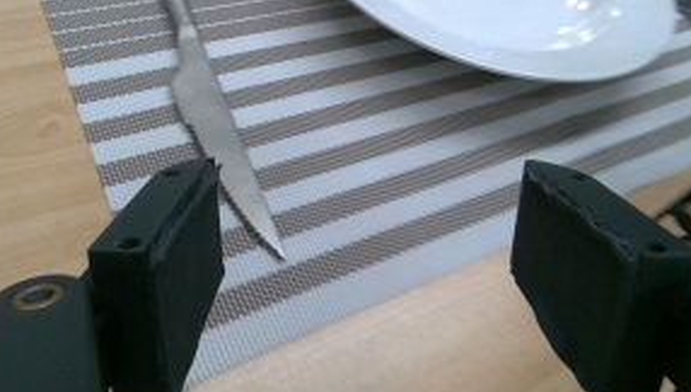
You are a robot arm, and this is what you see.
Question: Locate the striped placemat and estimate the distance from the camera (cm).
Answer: (x=404, y=185), 22.6 cm

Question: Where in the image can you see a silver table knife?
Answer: (x=199, y=98)

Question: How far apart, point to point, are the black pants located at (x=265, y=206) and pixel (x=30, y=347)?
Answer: I can't find the black pants in this picture.

